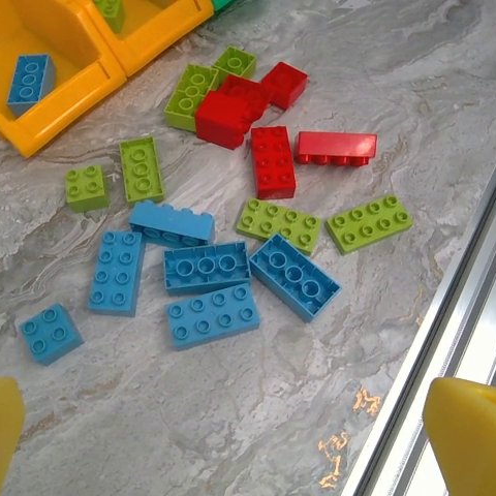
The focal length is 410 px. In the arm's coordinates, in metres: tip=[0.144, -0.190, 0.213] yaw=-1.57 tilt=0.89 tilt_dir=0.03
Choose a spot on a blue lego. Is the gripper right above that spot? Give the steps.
Blue lego: at (285, 271)
Where the gripper would land: (234, 426)
Offset right in the image ≈ 0.041 m
Offset up in the image ≈ 0.105 m
Image right, in the arm's axes = (cos(yaw), sin(yaw)) = (cos(-1.57), sin(-1.57)) = (0.001, -1.000)
Image up, in the arm's axes = (-sin(yaw), cos(yaw)) = (1.000, 0.001)
Move = offset right · image right + offset up · image up = 0.041 · (0.001, -1.000) + 0.105 · (1.000, 0.001) = (0.105, -0.041) m
New position = tip + move = (0.144, -0.190) + (0.105, -0.041) = (0.249, -0.231) m
Distance to move = √(0.105² + (-0.041)²) = 0.113 m
Lined up (within 0.02 m)? 0.113 ≥ 0.02, so no
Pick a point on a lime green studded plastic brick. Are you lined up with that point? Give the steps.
Lime green studded plastic brick: at (381, 217)
Where the gripper would land: (234, 426)
Offset right in the image ≈ 0.123 m
Offset up in the image ≈ 0.155 m
Image right, in the arm's axes = (cos(yaw), sin(yaw)) = (cos(-1.57), sin(-1.57)) = (0.001, -1.000)
Image up, in the arm's axes = (-sin(yaw), cos(yaw)) = (1.000, 0.001)
Move = offset right · image right + offset up · image up = 0.123 · (0.001, -1.000) + 0.155 · (1.000, 0.001) = (0.155, -0.123) m
New position = tip + move = (0.144, -0.190) + (0.155, -0.123) = (0.299, -0.313) m
Distance to move = √(0.155² + (-0.123)²) = 0.198 m
Lined up (within 0.02 m)? 0.198 ≥ 0.02, so no
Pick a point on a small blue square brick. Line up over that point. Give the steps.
Small blue square brick: at (51, 335)
Where the gripper would land: (234, 426)
Offset right in the image ≈ -0.128 m
Offset up in the image ≈ 0.059 m
Image right, in the arm's axes = (cos(yaw), sin(yaw)) = (cos(-1.57), sin(-1.57)) = (0.001, -1.000)
Image up, in the arm's axes = (-sin(yaw), cos(yaw)) = (1.000, 0.001)
Move = offset right · image right + offset up · image up = -0.128 · (0.001, -1.000) + 0.059 · (1.000, 0.001) = (0.059, 0.128) m
New position = tip + move = (0.144, -0.190) + (0.059, 0.128) = (0.203, -0.062) m
Distance to move = √(0.059² + 0.128²) = 0.141 m
Lined up before moving (within 0.02 m)? 0.141 ≥ 0.02, so no
